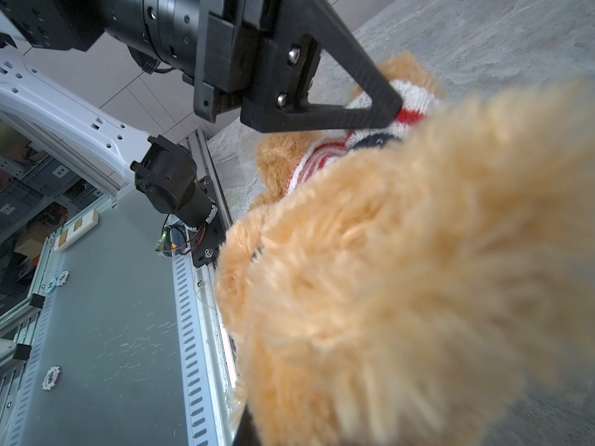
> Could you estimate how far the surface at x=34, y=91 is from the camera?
approx. 27.1 centimeters
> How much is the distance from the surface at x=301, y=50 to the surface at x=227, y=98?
approx. 4.6 centimeters
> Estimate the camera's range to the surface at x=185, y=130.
approx. 65.9 centimeters
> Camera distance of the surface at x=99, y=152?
approx. 30.4 centimeters
